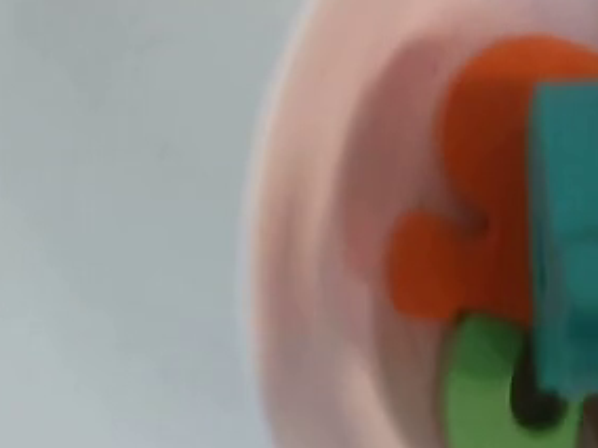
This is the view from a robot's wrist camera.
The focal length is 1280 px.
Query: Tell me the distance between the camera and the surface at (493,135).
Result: 17 cm
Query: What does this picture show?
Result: It shows a blurry close-up of a pale pink bowl-like dish holding orange, green and teal objects.
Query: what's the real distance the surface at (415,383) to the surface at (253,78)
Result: 5 cm
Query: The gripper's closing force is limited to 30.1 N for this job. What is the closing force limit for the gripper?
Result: The closing force limit is 30.1 N.
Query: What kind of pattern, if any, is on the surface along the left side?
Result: None, it looks plain
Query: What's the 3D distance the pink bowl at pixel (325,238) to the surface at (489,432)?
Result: 3 cm
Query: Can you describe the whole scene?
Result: A pale pink round dish sits on a light grey surface, with only its left part in view. Inside it are a rounded orange piece, a green piece with a dark opening, and a teal block-like piece that overlaps them at the right edge. The image is blurry.
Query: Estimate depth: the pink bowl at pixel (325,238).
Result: 16 cm
